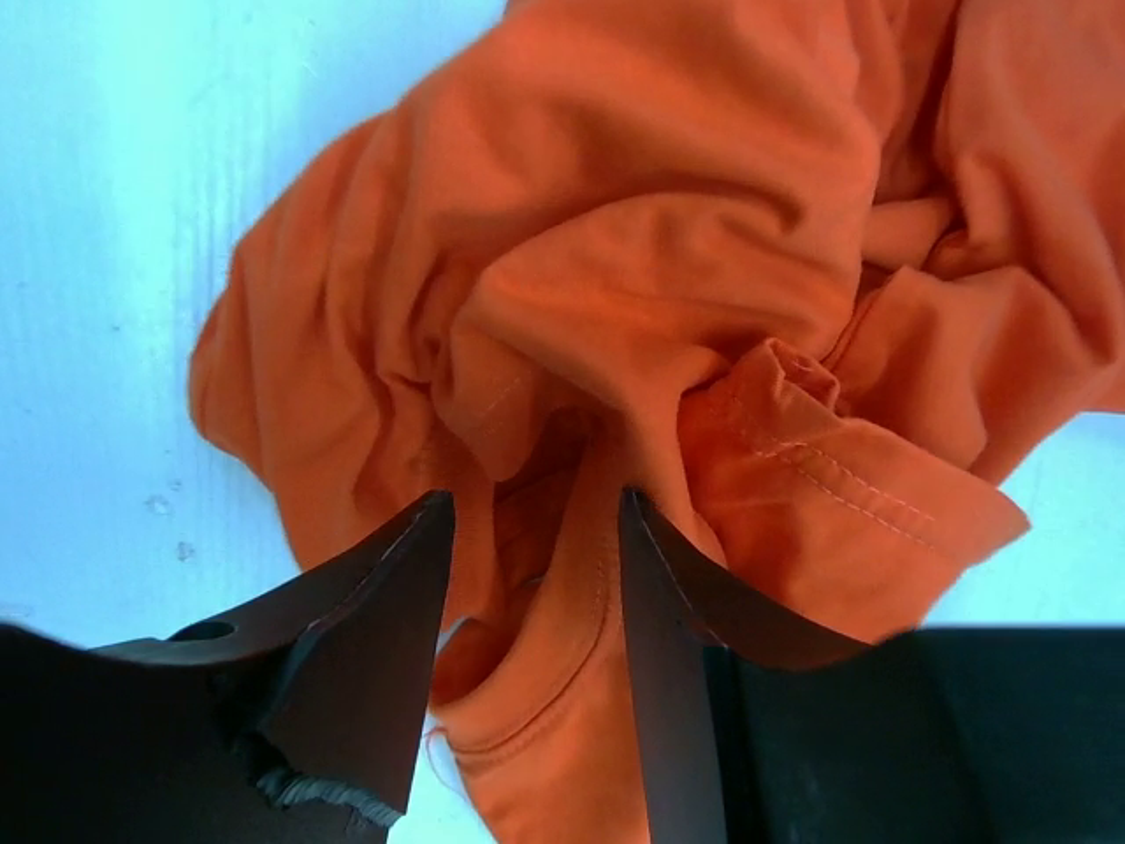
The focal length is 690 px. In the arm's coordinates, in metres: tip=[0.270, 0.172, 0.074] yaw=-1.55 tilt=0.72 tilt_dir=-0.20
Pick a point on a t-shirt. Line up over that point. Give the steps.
T-shirt: at (616, 229)
Where the gripper would land: (522, 486)
Error right in the picture ~ 0.017 m
Error up in the picture ~ 0.059 m
Picture right, in the arm's axes = (cos(yaw), sin(yaw)) = (cos(-1.55), sin(-1.55)) = (0.021, -1.000)
Picture up, in the arm's axes = (-sin(yaw), cos(yaw)) = (1.000, 0.021)
Move = error right * picture right + error up * picture up = 0.017 * (0.021, -1.000) + 0.059 * (1.000, 0.021) = (0.059, -0.016) m
Goal = tip + move = (0.270, 0.172) + (0.059, -0.016) = (0.329, 0.156) m
Distance to move = sqrt(0.059**2 + (-0.016)**2) = 0.061 m
Lined up before the move (within 0.02 m)? 0.061 >= 0.02, so no
